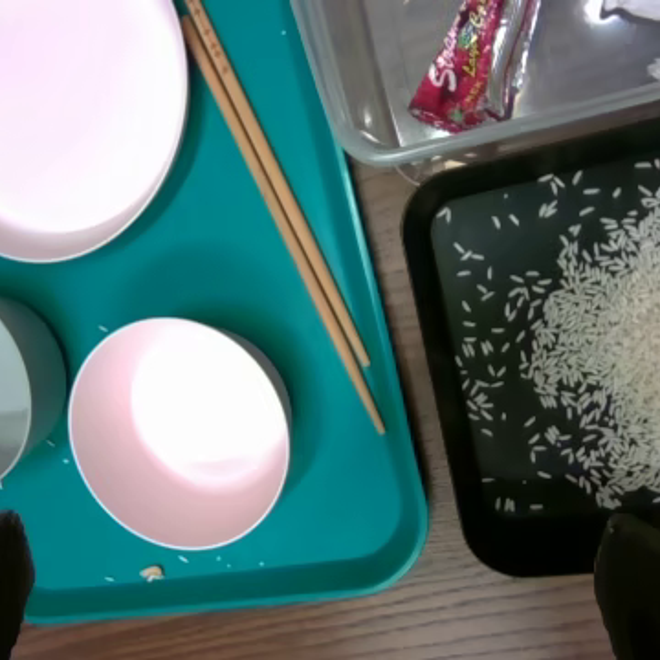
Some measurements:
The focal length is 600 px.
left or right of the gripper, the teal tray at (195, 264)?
left

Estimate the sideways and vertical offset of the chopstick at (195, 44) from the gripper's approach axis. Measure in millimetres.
left by 61 mm / up by 77 mm

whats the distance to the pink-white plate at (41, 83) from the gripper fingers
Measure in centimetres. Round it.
approximately 33 cm

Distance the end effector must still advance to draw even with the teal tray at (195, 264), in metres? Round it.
approximately 0.24 m

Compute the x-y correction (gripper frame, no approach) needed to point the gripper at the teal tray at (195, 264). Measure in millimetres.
left by 65 mm / down by 34 mm

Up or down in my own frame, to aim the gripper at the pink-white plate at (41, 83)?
up

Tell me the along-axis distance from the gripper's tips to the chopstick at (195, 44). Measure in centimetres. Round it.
approximately 26 cm

